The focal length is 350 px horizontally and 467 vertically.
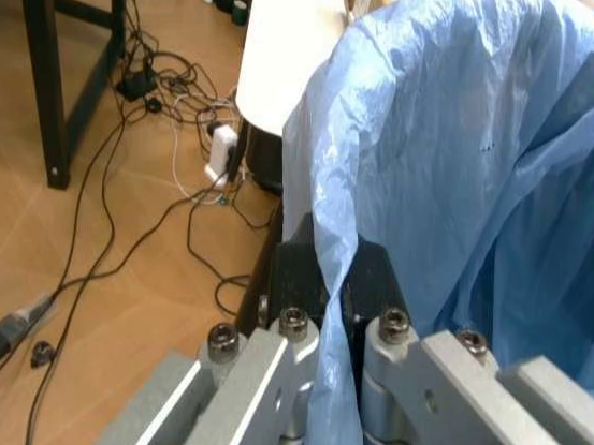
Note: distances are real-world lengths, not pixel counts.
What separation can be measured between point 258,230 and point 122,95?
73.7 cm

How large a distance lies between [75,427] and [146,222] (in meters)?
0.514

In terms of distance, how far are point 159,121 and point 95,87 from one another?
0.807 feet

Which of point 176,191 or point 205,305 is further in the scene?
point 176,191

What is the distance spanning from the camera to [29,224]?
1006 mm

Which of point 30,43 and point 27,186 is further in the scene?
point 27,186

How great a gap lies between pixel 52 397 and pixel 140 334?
219 mm

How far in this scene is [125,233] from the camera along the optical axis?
110.0 centimetres

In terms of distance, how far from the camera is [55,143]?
100.6 cm

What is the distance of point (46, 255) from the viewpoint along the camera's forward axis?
0.971 m

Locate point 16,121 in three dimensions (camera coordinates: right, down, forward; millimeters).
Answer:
(-974, -263, 1198)

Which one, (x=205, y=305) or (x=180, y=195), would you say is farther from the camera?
(x=180, y=195)

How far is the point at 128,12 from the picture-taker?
184.1 centimetres

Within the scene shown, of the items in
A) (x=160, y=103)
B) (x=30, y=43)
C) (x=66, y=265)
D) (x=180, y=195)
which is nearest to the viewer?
(x=30, y=43)

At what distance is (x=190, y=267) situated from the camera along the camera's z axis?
43.87 inches

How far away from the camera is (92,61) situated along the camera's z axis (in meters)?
1.519

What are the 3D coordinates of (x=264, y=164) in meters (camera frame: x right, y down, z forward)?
(-0.028, -0.038, 0.306)

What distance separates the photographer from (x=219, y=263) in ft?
3.816

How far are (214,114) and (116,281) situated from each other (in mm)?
802

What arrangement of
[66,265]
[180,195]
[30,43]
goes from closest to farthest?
1. [30,43]
2. [66,265]
3. [180,195]

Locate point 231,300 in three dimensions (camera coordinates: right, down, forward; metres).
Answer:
(-0.206, 0.187, 1.096)

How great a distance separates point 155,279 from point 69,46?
102.0 cm

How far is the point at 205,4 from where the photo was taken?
2218mm
